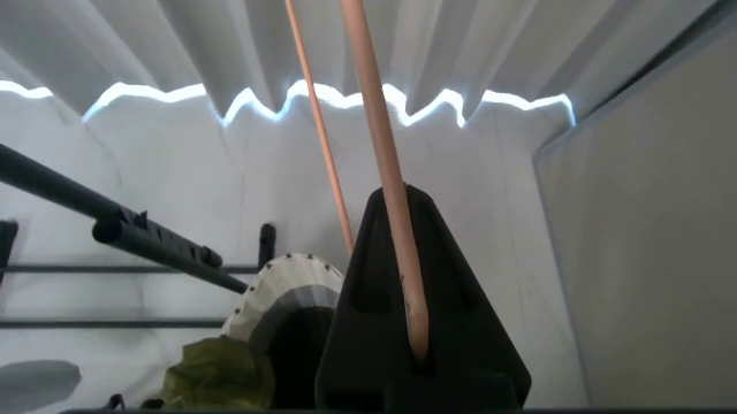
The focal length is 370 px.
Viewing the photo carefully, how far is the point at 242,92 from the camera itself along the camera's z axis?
1.12 metres

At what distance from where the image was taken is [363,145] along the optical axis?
115.6cm

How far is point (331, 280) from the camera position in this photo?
65.6 centimetres

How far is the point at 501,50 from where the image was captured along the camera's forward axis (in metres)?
0.94

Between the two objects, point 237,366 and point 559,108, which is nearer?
point 237,366

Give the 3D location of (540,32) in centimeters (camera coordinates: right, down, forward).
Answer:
(43.1, -43.8, 91.7)

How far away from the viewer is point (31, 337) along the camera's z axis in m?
0.95

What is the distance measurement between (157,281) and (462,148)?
0.96 m

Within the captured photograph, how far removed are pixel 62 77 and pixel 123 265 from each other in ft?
1.76

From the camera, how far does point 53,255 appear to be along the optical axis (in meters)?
1.00

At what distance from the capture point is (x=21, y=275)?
0.98m

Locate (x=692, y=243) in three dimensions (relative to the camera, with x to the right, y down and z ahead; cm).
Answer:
(65.1, 6.8, 73.7)

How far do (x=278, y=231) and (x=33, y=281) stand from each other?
654 mm

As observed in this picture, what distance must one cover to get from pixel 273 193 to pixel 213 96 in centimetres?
32.3

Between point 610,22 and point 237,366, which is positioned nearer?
point 237,366

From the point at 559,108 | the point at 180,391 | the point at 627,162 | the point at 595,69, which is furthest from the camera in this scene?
the point at 559,108

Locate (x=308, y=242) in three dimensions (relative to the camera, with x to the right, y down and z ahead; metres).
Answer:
(-0.167, 0.094, 1.065)

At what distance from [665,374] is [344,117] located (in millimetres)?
1024

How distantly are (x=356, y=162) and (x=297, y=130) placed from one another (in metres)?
0.21

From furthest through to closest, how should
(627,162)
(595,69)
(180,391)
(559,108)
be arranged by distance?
(559,108) → (595,69) → (627,162) → (180,391)

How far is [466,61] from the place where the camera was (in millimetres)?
1012

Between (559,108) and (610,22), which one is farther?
(559,108)

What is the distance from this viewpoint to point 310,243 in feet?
3.49
